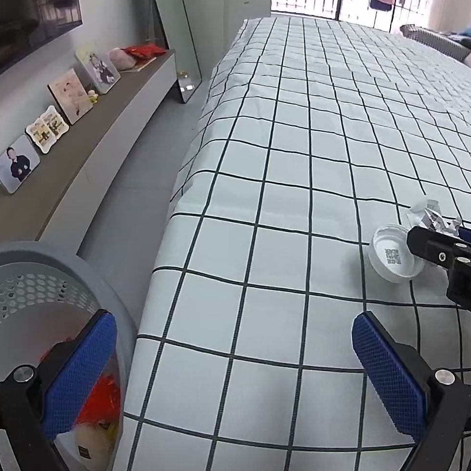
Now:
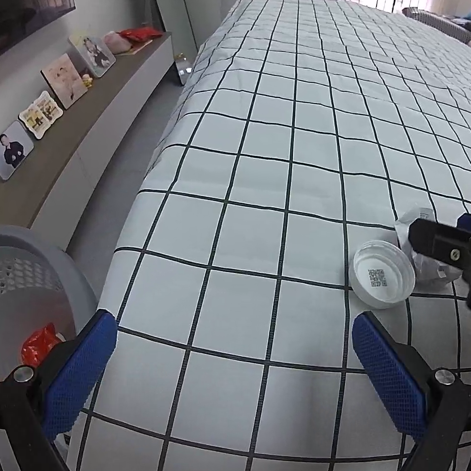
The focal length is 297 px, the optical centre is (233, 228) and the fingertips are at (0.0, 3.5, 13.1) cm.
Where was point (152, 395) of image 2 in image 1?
[201, 400]
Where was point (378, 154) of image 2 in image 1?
[386, 180]
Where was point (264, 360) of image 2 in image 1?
[298, 364]
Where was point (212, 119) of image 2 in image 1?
[237, 146]
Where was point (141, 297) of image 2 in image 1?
[185, 312]
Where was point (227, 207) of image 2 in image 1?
[258, 230]
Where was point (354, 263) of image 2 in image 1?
[370, 279]
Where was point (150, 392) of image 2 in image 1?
[199, 397]
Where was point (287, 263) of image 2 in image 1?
[314, 280]
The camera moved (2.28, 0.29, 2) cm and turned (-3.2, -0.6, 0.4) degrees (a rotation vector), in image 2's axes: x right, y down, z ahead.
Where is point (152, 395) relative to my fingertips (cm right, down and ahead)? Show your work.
In image 1: (201, 400)
Lens distortion: too large to triangulate
Depth by eye ~ 12.0 cm
Right of the camera ~ -3.8 cm
Down from the camera ~ 7.8 cm
Offset = (right, down, depth) - fingertips = (-3.8, 7.8, 12.0) - (0.0, 3.5, 13.1) = (-3.8, 4.3, -1.1) cm
Between the fingers? no
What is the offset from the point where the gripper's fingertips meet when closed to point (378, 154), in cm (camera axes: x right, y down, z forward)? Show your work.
In image 1: (386, 180)
Lens distortion: too large to triangulate
Depth by eye ~ 22.2 cm
Right of the camera ~ 12.1 cm
Down from the camera ~ -6.2 cm
Offset = (right, down, depth) - fingertips = (12.1, -6.2, 22.2) - (0.0, 3.5, 13.1) = (12.1, -9.7, 9.1) cm
Between the fingers? no
